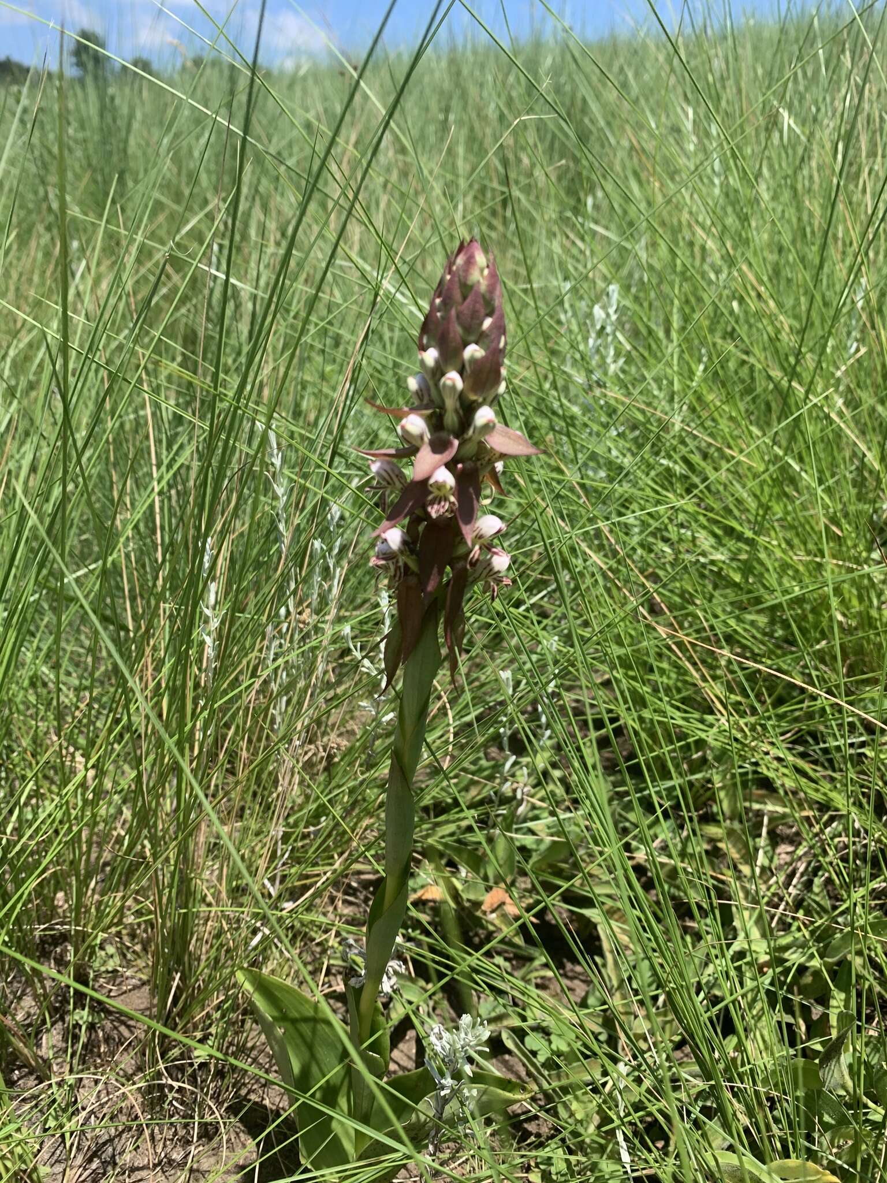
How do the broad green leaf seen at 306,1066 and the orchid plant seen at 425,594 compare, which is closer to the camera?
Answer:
Should be the orchid plant.
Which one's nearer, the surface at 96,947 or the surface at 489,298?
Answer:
The surface at 489,298 is in front.
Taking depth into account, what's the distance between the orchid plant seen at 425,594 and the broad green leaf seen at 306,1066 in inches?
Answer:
About 8.9 inches.
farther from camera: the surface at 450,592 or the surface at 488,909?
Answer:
The surface at 488,909 is the farther one.
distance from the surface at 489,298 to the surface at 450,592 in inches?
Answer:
Looks like 4.1 inches.
